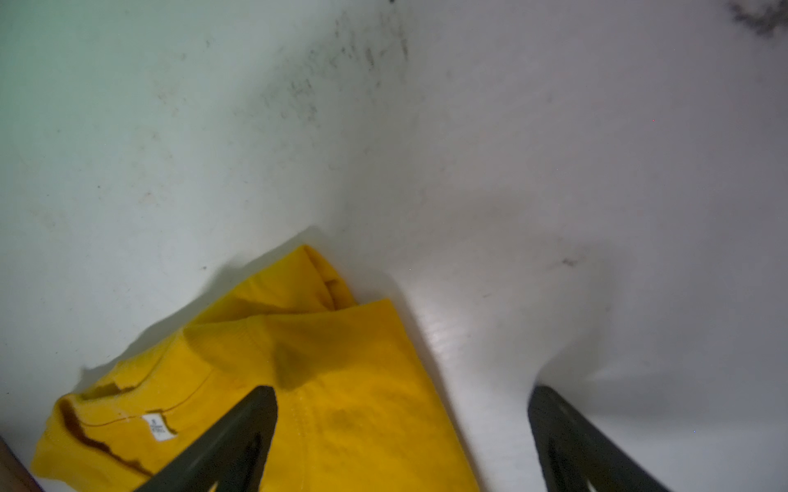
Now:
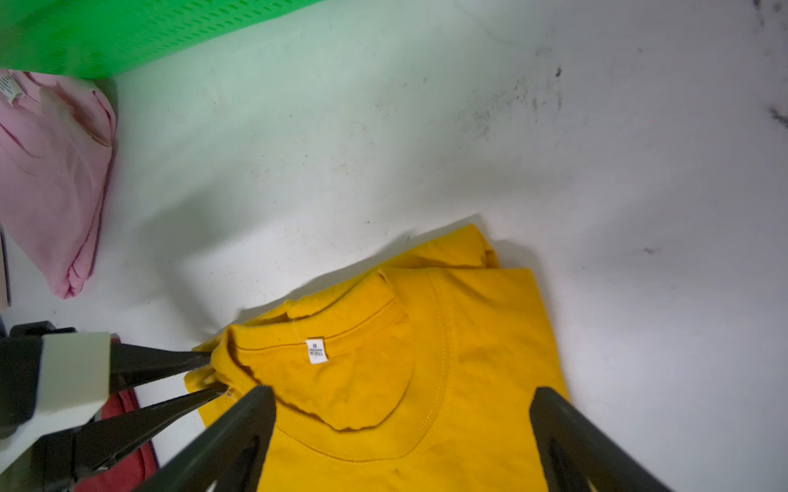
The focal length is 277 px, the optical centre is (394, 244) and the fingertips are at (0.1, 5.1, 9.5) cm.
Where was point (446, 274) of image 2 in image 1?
[270, 325]
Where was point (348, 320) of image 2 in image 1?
[174, 392]
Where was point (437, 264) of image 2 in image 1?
[263, 309]
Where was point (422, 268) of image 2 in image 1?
[242, 319]
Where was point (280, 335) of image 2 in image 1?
[116, 409]
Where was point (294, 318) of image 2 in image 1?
[121, 389]
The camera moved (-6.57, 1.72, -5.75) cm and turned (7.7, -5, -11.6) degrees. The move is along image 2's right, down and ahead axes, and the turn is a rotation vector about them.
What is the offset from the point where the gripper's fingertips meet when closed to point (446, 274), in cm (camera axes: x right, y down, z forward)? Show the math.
Same point in image 1: (270, 325)
Lens distortion: small
With the camera's turn undone = (270, 325) rotated by (-7.7, 5, 11.6) degrees = (276, 338)
Disparity in x = 276 - 446 = -170 px
Pixels from centre = 276 - 394 = -118 px
Depth = (focal length * move right - pixels from centre * move ahead) / disparity = (277 * (-6.57) - (-118) * (-5.75)) / (-170) = (-1819.89 - 678.5) / (-170) = -2498.39 / (-170) = 14.7 cm
Right of the camera = (x - centre x) * depth / focal length = (446 - 394) * 14.7 / 277 = 2.8 cm
Down from the camera = (y - centre y) * depth / focal length = (274 - 244) * 14.7 / 277 = 1.6 cm
From the fingertips = (right, down, depth) - fingertips = (2.8, 1.6, 14.7) - (0.1, 5.1, 9.5) = (2.7, -3.5, 5.2) cm
Between the fingers? no
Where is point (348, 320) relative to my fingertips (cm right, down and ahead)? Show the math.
Same point in image 1: (174, 392)
Lens distortion: small
With the camera's turn undone = (174, 392) rotated by (-7.7, 5, 11.6) degrees = (169, 384)
Disparity in x = 169 - 348 = -179 px
Pixels from centre = 169 - 394 = -225 px
Depth = (focal length * move right - pixels from centre * move ahead) / disparity = (277 * (-6.57) - (-225) * (-5.75)) / (-179) = (-1819.89 - 1293.75) / (-179) = -3113.64 / (-179) = 17.4 cm
Right of the camera ~ -2.9 cm
Down from the camera ~ 4.4 cm
From the fingertips = (right, down, depth) - fingertips = (-2.9, 4.4, 17.4) - (0.1, 5.1, 9.5) = (-3.0, -0.7, 7.9) cm
Between the fingers? no
